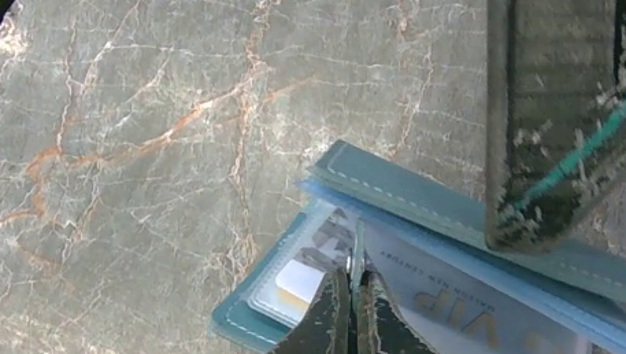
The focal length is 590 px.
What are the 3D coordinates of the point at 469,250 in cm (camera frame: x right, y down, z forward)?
(3.8, 1.8, 13.9)

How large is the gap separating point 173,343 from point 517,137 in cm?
13.6

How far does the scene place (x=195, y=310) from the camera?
20.1 centimetres

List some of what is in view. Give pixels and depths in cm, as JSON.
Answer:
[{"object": "card holder", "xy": [407, 199], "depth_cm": 13.7}, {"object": "pale card", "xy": [469, 328], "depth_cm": 16.0}]

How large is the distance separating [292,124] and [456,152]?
0.061 m

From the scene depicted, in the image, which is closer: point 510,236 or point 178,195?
point 510,236

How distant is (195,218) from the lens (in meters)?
0.210

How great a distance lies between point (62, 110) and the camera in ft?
0.738

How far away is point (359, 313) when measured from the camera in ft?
0.364

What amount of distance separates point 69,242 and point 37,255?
0.011 meters

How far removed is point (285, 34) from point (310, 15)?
0.041 ft

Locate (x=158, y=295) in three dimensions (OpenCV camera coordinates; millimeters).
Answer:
(-52, 40, 203)

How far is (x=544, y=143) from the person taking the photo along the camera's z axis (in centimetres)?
11.1

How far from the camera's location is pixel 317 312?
0.112 meters

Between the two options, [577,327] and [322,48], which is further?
[322,48]

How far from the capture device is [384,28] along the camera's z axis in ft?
0.755

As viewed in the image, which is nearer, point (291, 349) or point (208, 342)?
point (291, 349)

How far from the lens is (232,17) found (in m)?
0.234
